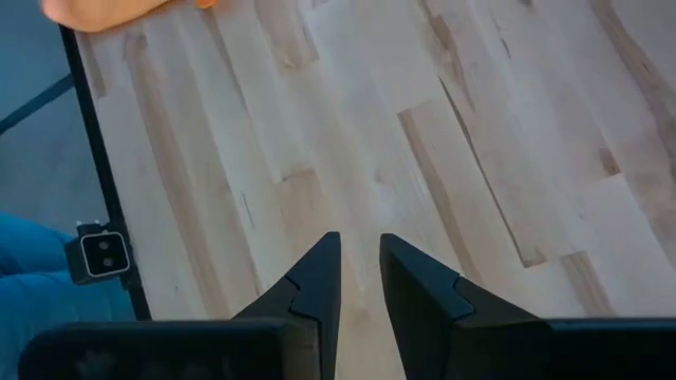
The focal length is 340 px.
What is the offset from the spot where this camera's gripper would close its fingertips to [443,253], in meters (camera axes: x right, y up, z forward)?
(0.077, -0.034, 0.171)

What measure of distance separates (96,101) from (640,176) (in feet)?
1.757

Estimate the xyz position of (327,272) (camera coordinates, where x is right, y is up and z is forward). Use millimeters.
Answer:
(-2, -19, 77)

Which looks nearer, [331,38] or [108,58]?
[331,38]

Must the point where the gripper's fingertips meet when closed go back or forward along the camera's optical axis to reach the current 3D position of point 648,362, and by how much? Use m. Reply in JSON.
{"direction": "back", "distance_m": 0.073}

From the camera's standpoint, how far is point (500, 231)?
0.268m

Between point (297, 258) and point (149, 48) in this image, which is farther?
point (149, 48)

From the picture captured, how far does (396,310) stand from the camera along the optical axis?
0.092m

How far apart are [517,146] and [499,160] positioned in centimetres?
1.7

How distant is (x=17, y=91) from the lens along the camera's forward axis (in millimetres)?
1686

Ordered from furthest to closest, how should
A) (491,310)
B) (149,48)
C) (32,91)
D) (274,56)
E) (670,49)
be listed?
(32,91), (149,48), (274,56), (670,49), (491,310)

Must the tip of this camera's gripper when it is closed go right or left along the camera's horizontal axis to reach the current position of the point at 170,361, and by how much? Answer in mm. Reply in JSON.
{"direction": "left", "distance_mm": 28}

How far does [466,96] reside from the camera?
28.1cm

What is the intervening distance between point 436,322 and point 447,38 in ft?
0.915

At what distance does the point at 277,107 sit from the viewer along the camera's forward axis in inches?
13.06

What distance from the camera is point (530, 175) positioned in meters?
0.264

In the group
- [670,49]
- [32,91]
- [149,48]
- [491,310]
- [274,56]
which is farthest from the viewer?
[32,91]

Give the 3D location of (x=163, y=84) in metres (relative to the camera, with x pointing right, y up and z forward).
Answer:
(-0.190, 0.114, 0.374)

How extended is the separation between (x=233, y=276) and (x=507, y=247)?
0.812 feet

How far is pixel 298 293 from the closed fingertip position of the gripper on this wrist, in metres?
0.046

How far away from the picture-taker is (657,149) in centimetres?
24.1

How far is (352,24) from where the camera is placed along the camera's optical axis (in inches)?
12.32

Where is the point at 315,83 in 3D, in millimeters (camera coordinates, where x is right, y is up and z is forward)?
(-19, 99, 321)

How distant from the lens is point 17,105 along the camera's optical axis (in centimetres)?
168.0

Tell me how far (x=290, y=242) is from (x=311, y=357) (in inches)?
10.97

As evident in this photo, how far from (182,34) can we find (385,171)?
0.884 feet
